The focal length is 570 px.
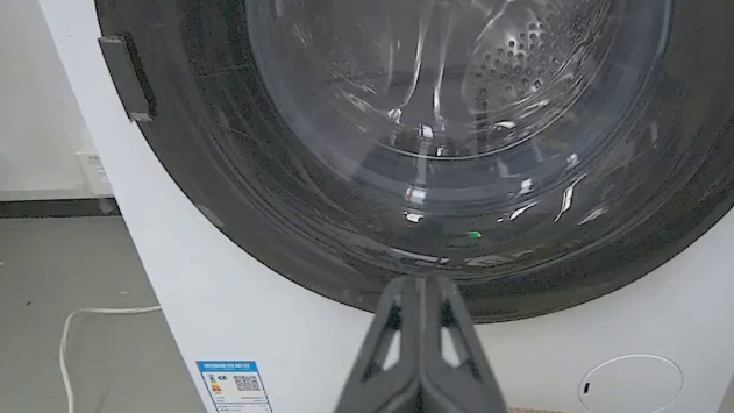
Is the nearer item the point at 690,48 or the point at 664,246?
the point at 690,48

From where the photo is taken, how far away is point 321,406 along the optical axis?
0.661m

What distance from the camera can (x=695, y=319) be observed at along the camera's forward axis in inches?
20.75

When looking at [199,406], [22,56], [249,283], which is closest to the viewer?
[249,283]

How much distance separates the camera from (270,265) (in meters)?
0.510

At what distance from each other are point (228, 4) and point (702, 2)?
32.8 cm

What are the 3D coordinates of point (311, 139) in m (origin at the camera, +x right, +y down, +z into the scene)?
(-0.047, -0.056, 0.500)

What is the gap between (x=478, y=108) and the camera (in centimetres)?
48.3

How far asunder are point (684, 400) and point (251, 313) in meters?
0.491

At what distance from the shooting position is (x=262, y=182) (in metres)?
0.479

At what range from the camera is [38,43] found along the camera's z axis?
1093 mm

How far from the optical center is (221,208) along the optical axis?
48.9cm

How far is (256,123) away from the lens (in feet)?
1.555

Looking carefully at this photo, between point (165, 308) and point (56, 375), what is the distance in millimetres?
395

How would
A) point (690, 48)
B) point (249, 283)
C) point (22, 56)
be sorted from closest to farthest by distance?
point (690, 48) < point (249, 283) < point (22, 56)

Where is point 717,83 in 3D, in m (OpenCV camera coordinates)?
(0.241, -0.086, 0.374)

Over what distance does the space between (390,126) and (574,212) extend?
17.4 centimetres

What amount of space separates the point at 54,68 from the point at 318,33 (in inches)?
33.17

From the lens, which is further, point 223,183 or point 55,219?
point 55,219

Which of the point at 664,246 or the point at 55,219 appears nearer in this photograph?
the point at 664,246

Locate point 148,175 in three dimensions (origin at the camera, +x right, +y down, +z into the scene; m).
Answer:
(-0.187, -0.025, 0.517)

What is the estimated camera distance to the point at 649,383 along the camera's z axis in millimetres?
581

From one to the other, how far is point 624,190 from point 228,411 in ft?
1.694
